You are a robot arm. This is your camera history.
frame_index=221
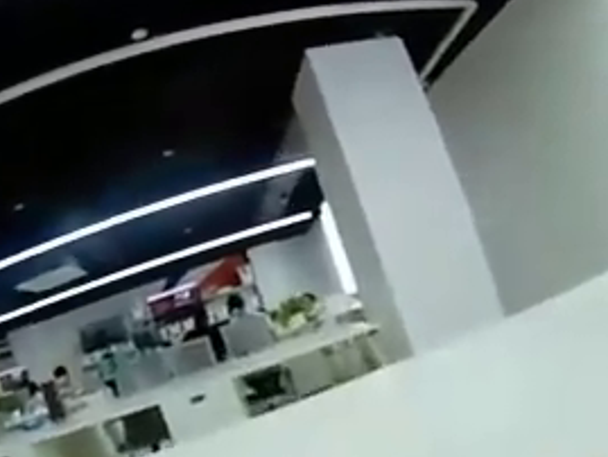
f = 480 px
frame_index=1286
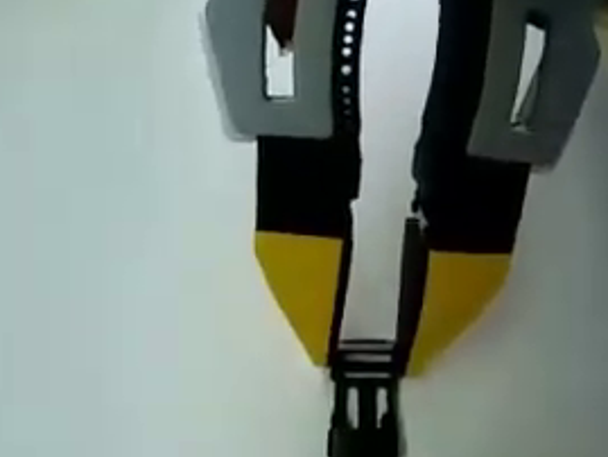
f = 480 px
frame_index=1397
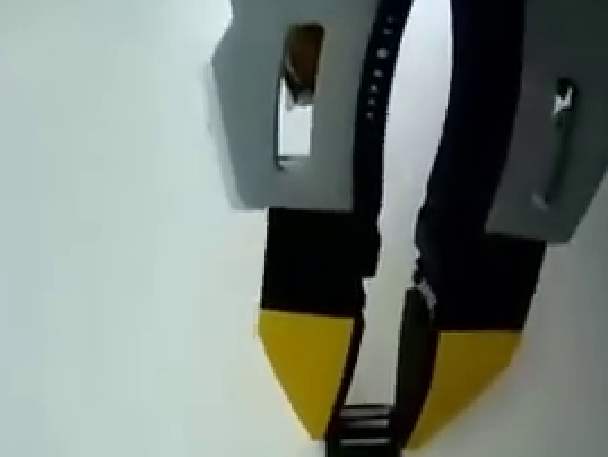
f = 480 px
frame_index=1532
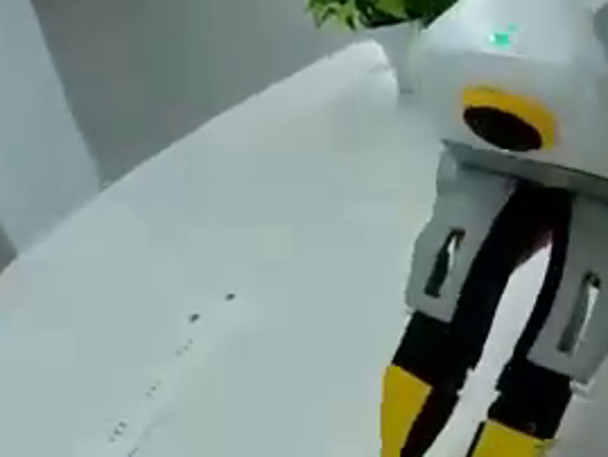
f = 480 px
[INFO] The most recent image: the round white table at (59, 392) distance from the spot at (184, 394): 0.4 feet
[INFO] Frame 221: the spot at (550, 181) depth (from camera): 9.0 feet
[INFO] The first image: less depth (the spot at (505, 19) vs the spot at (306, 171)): the spot at (505, 19)
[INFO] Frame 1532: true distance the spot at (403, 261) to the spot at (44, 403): 1.0 feet
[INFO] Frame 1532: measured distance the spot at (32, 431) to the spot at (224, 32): 7.7 feet
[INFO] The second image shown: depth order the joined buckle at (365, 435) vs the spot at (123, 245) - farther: the spot at (123, 245)
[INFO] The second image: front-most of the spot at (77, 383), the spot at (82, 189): the spot at (77, 383)
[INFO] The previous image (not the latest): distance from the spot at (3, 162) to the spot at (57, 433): 0.5 feet
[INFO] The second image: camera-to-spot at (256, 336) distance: 0.5 feet
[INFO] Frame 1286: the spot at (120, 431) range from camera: 0.5 feet
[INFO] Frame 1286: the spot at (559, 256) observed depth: 0.5 feet
